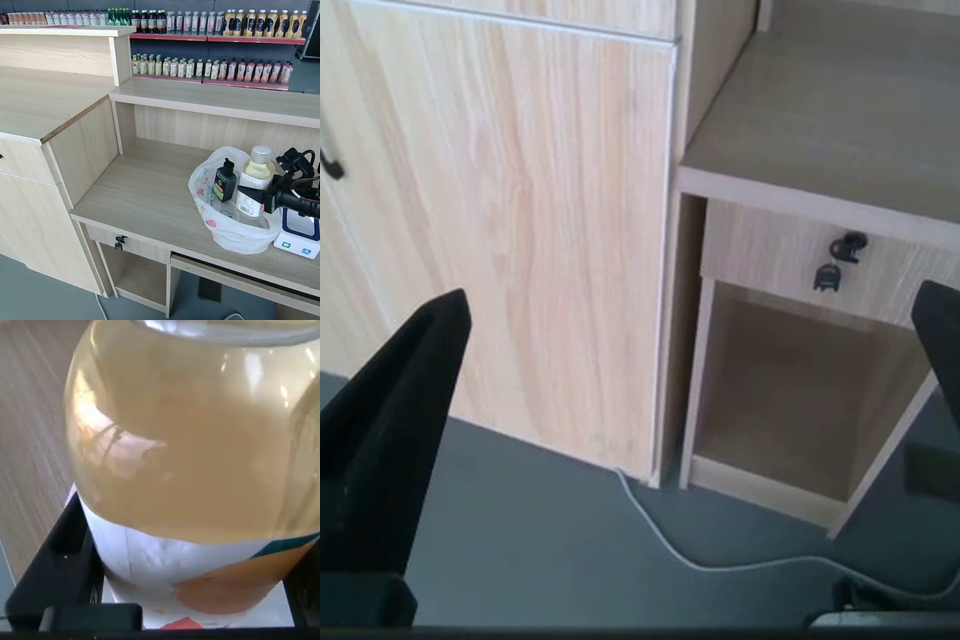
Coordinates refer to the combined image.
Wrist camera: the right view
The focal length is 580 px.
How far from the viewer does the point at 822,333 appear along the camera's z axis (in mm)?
1156

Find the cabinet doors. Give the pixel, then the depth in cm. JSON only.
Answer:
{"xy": [511, 212], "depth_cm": 66.6}

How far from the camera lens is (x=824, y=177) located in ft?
1.79

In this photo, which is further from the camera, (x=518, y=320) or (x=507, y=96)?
(x=518, y=320)

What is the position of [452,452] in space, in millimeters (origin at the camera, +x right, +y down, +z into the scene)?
(-366, 260, 1120)

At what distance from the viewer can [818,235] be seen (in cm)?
56.8

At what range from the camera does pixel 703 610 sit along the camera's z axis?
3.112ft

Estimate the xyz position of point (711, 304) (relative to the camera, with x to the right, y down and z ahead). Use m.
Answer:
(0.086, -0.016, 0.706)

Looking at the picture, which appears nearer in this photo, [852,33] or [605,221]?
[605,221]

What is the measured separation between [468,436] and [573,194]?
69.8 cm

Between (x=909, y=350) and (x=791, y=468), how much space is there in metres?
0.30

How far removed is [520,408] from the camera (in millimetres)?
983

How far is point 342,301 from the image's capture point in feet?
3.09

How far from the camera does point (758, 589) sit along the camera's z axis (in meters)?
0.97

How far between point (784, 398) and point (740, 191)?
60.5 cm

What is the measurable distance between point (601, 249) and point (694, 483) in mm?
578

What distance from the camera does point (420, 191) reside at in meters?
0.69

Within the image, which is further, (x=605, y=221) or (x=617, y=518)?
(x=617, y=518)
